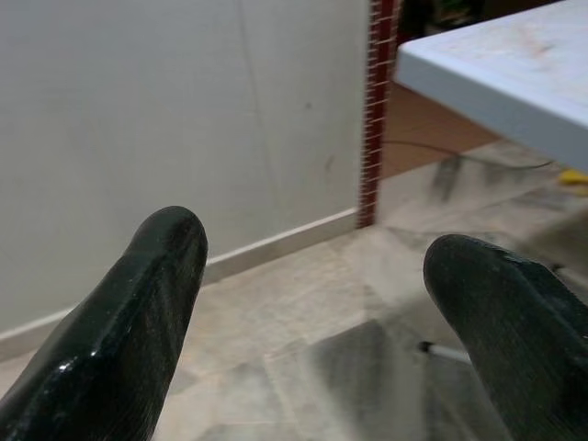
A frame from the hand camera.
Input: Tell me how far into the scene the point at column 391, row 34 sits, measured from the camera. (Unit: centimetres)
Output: 89.5
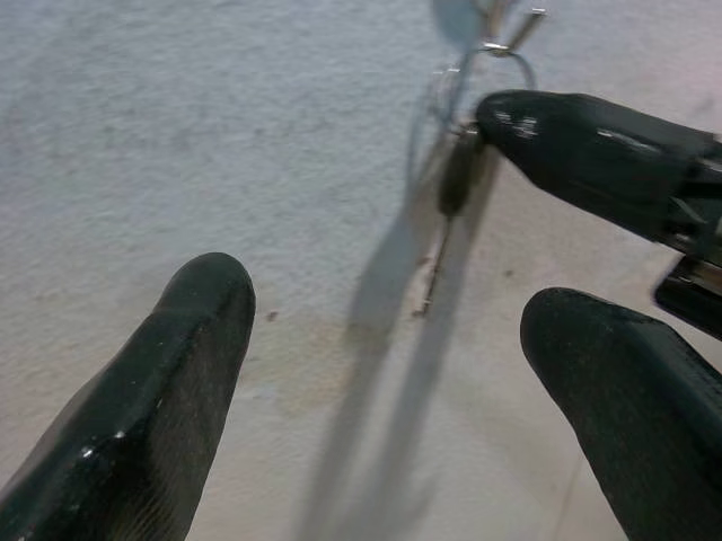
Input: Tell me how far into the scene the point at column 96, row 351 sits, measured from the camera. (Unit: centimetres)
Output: 14.2
